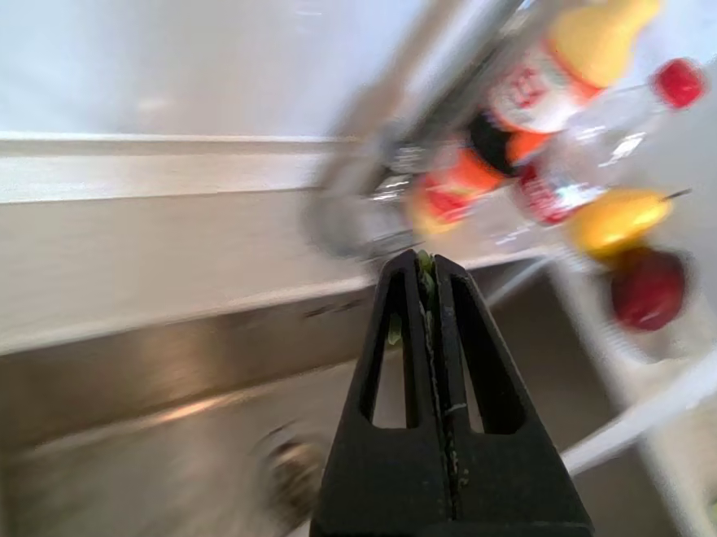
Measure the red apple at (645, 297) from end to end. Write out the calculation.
True size: about 8.1 cm
Opposite edges: (640, 329), (654, 250)
Apparent size = sqrt((654 - 640)^2 + (329 - 250)^2) = 80 px
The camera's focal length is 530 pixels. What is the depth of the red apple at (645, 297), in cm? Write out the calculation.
Depth = focal length * true size / apparent size = 530 * 8.1 / 80 = 53.7 cm
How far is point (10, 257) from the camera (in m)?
0.34
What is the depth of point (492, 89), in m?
0.36
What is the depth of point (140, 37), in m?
0.27
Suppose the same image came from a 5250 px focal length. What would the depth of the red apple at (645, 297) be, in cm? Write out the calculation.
Depth = focal length * true size / apparent size = 5250 * 8.1 / 80 = 531.6 cm
